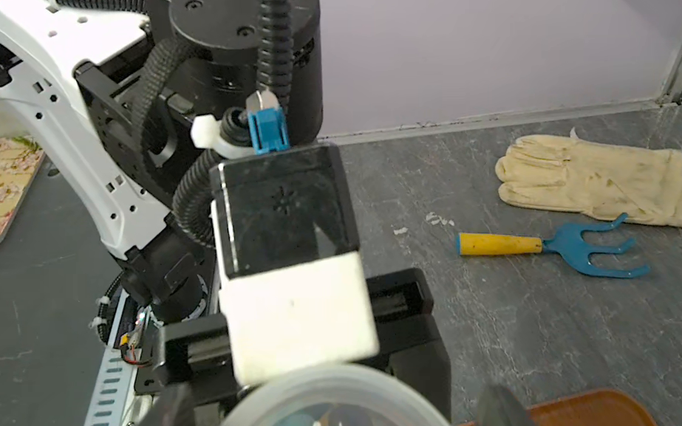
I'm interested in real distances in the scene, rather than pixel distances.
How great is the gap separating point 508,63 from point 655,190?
25.4 cm

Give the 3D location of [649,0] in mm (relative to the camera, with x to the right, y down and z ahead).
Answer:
(444, -289, 696)

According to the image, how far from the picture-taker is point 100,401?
568 mm

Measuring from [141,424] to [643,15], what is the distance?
2.769 ft

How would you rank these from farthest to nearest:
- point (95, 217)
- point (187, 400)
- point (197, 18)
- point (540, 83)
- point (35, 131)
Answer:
point (540, 83) → point (95, 217) → point (35, 131) → point (197, 18) → point (187, 400)

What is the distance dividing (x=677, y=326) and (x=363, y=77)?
0.480 meters

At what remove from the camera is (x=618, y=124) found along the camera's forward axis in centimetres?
76.2

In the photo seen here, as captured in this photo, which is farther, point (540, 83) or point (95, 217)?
point (540, 83)

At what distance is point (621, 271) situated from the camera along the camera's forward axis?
61.3cm

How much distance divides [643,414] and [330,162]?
1.703 feet

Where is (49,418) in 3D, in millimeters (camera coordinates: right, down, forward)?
(-316, 202, 562)

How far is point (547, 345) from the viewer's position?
57.3 cm

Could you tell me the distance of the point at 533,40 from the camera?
0.724 meters

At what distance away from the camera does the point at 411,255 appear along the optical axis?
653 mm

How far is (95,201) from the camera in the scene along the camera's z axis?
0.460 meters

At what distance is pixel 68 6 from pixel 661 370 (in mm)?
623

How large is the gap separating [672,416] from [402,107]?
48.4cm

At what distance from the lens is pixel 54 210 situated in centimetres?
73.7

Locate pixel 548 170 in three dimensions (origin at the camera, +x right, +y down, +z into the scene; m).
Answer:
(0.290, -0.060, 0.704)

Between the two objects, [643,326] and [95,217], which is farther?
[643,326]

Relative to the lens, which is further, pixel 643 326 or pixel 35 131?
pixel 643 326

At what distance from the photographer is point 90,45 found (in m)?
0.274

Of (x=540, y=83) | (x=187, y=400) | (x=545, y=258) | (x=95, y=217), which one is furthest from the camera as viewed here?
(x=540, y=83)
